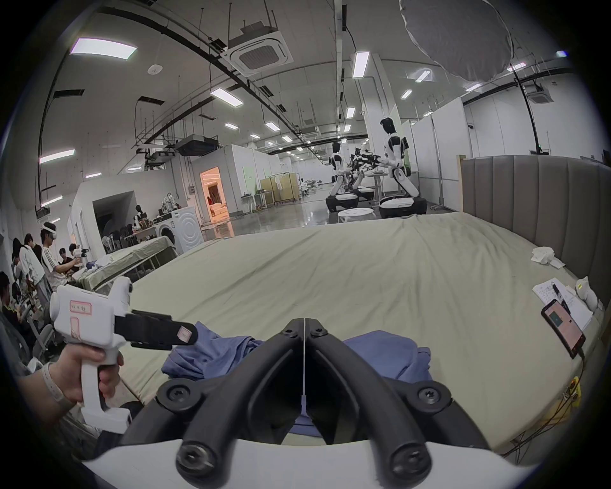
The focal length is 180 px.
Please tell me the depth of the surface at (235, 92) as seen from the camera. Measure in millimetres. 4945mm
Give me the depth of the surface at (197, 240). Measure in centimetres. 276.9cm
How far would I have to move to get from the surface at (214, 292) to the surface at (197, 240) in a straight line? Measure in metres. 2.741m
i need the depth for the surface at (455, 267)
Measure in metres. 0.404m
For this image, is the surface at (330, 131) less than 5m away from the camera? no
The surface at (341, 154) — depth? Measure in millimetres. 3633mm
